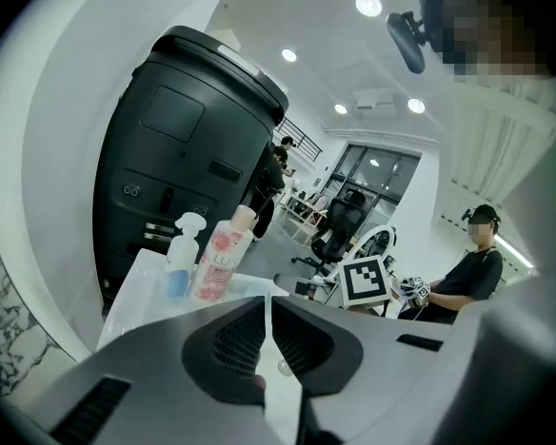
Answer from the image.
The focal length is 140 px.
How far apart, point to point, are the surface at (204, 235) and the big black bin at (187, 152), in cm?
Around 30.2 centimetres.
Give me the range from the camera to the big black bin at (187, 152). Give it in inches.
Around 13.8 inches.
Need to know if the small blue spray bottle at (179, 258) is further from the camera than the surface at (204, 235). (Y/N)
N.
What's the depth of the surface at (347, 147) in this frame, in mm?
Around 5903 millimetres.
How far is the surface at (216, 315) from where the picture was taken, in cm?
Around 7.1 centimetres.
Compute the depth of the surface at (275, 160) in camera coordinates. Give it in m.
Around 1.353 metres.
